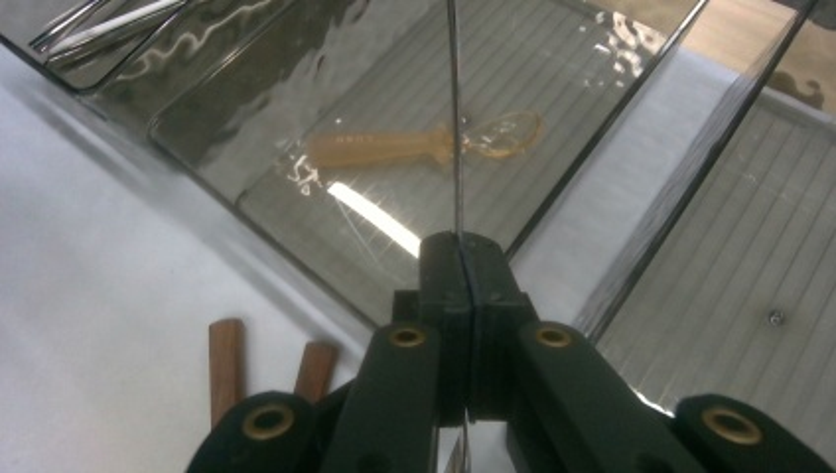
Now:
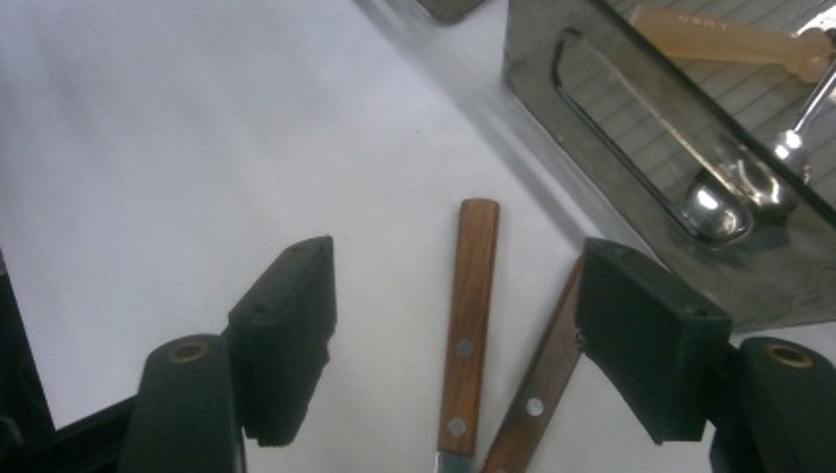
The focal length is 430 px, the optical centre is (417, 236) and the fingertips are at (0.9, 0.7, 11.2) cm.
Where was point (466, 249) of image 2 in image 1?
[215, 366]
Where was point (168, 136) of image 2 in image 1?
out of view
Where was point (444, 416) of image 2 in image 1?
out of view
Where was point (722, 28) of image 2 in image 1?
[370, 140]
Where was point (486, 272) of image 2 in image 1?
[233, 382]
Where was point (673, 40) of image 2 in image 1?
[344, 152]
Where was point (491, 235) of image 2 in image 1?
[234, 349]
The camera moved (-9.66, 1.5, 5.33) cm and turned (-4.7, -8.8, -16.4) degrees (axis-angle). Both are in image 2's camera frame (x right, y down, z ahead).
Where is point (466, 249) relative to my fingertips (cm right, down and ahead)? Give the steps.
Match in image 1: (215, 366)
Lens distortion: small
Without the rotation = (215, 366) rotated by (4.7, 8.8, 16.4) degrees = (271, 274)
Disparity in x = 271 - 466 = -195 px
Pixels from centre = 271 - 417 = -146 px
Depth = (focal length * move right - pixels from centre * move ahead) / disparity = (430 * (-9.66) - (-146) * 5.33) / (-195) = (-4153.8 - (-778.18)) / (-195) = -3375.62 / (-195) = 17.3 cm
Right of the camera = (x - centre x) * depth / focal length = (466 - 417) * 17.3 / 430 = 2.0 cm
Down from the camera = (y - centre y) * depth / focal length = (249 - 236) * 17.3 / 430 = 0.5 cm
Offset = (right, down, depth) - fingertips = (2.0, 0.5, 17.3) - (0.9, 0.7, 11.2) = (1.1, -0.2, 6.1) cm
If I closed now, would that point be between the fingertips? no
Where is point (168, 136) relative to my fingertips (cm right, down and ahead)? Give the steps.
Match in image 1: out of view, so can't triangulate
Estimated depth: about 21.6 cm
Right of the camera = (x - centre x) * depth / focal length = (168 - 417) * 21.6 / 430 = -12.5 cm
Down from the camera = (y - centre y) * depth / focal length = (136 - 236) * 21.6 / 430 = -5.0 cm
Offset = (right, down, depth) - fingertips = (-12.5, -5.0, 21.6) - (0.9, 0.7, 11.2) = (-13.4, -5.7, 10.4) cm
If I closed now, would that point be between the fingertips? no
